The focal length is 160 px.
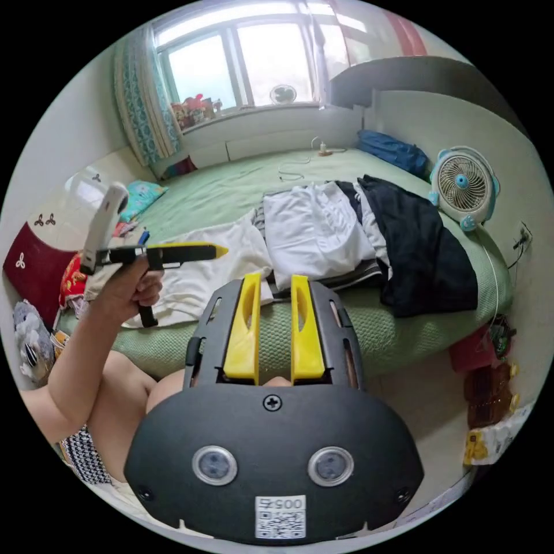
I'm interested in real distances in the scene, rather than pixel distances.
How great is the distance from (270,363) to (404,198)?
1.619 feet

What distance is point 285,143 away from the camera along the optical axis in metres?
1.13

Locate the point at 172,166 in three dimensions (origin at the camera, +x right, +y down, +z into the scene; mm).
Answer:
(-1028, -1097, 1128)

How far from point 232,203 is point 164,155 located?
1232mm

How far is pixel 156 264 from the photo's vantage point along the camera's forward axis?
0.18 m

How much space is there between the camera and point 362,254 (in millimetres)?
241

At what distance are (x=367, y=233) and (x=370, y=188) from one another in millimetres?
157

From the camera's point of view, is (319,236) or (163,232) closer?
(319,236)

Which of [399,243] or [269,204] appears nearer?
[399,243]

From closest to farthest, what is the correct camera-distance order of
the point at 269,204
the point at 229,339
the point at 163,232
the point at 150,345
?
the point at 229,339
the point at 150,345
the point at 269,204
the point at 163,232

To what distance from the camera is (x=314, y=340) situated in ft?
0.23

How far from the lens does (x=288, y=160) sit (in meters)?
0.91

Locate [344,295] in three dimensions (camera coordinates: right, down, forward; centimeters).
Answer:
(11.3, 2.7, 26.3)

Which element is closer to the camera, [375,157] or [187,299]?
[187,299]

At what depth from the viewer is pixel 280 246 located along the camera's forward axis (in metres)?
0.31

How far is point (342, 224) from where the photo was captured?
28.0cm

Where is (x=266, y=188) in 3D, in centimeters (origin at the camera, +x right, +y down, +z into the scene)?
(-5.2, -37.6, 60.2)

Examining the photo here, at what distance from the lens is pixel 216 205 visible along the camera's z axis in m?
0.57

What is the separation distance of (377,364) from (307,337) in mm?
246

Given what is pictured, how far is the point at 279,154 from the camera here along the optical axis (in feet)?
3.53

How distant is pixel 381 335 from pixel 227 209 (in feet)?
1.91

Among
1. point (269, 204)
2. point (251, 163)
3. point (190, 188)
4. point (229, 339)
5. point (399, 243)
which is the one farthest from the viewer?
point (251, 163)

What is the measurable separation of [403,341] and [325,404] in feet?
0.90
